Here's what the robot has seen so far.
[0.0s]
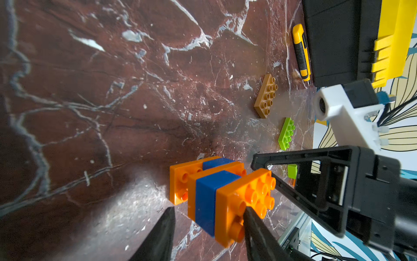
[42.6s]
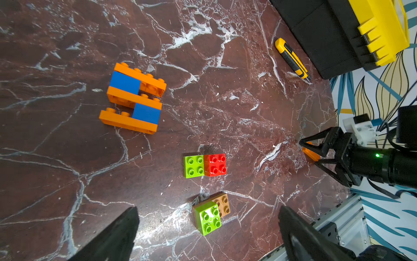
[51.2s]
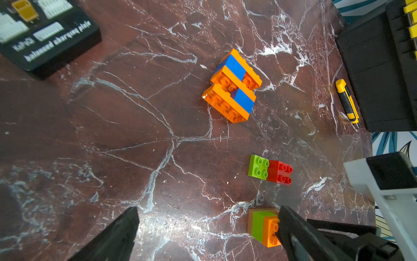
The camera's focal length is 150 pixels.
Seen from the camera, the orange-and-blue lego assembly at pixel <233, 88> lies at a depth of 8.0 in.
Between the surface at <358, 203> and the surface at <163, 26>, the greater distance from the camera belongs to the surface at <358, 203>.
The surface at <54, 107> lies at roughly 5.1 in from the camera.
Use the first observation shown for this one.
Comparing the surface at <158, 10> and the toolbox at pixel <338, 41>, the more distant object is the toolbox at pixel <338, 41>.
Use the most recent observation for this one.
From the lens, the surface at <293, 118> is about 11.9 in away.
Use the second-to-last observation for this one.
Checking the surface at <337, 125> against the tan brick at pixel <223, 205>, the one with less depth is the tan brick at pixel <223, 205>.
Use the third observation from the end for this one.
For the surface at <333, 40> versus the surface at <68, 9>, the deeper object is the surface at <333, 40>.
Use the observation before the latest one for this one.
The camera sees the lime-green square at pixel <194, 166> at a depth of 9.3 in.
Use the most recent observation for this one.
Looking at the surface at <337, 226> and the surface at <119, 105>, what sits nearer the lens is the surface at <119, 105>.
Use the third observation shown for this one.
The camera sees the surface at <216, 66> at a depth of 8.6 in.
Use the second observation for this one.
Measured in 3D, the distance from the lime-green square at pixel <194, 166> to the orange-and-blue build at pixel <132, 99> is 5.0 in.
